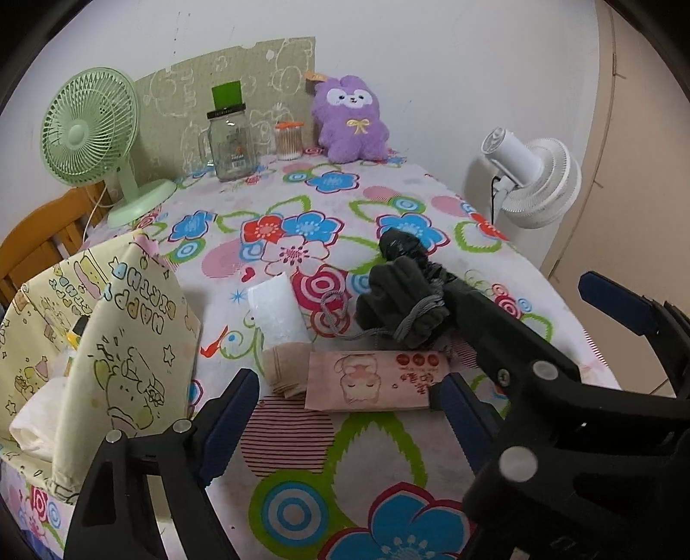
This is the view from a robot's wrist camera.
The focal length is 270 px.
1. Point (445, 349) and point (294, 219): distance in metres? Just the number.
0.224
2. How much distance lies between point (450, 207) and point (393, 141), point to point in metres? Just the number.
0.368
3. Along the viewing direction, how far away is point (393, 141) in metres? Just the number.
0.571
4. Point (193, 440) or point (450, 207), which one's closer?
point (193, 440)
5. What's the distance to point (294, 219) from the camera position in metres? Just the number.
0.301
